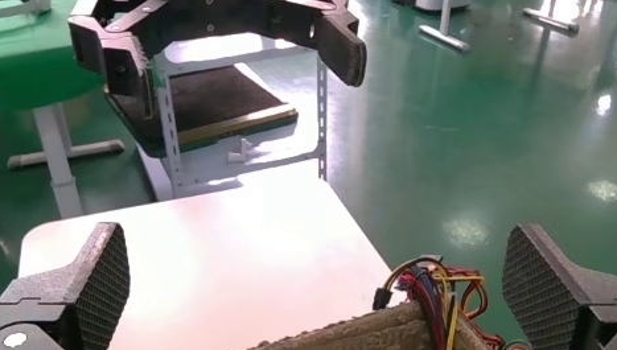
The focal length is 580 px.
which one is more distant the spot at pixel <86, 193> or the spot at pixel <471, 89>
spot at pixel <471, 89>
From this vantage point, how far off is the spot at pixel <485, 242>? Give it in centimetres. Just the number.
207
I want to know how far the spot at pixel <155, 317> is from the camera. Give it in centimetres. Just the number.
83
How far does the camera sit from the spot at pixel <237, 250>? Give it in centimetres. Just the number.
97
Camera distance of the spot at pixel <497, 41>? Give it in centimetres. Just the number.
394
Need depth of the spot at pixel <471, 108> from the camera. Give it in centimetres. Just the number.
304
